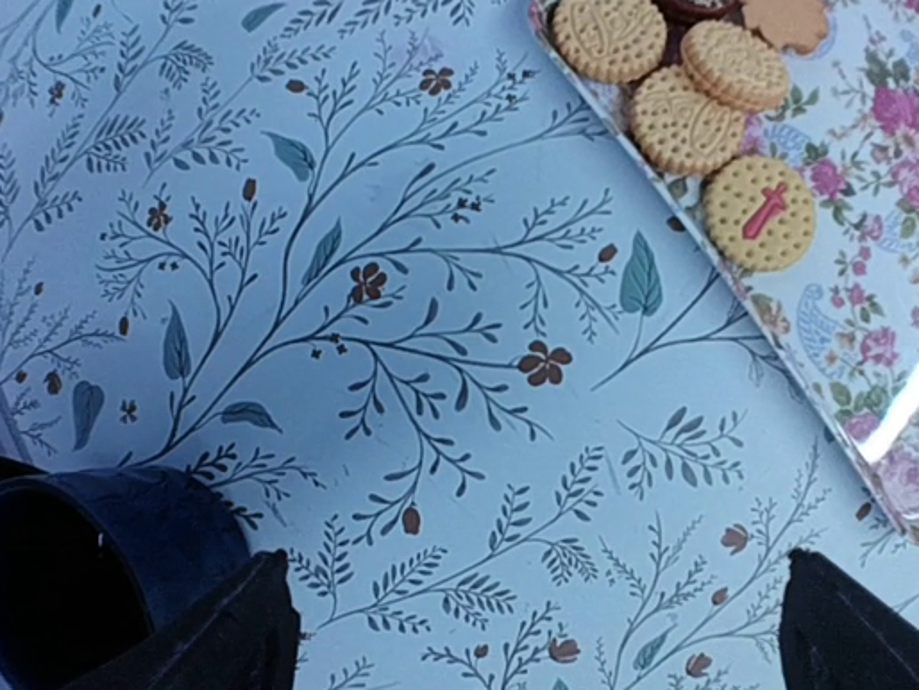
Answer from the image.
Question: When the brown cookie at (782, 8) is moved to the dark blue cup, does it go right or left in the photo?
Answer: left

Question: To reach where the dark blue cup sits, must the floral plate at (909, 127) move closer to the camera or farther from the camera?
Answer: closer

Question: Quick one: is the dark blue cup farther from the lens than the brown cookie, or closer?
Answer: closer

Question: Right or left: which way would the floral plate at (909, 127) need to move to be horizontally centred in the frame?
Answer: left

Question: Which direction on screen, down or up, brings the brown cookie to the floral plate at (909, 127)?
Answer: down

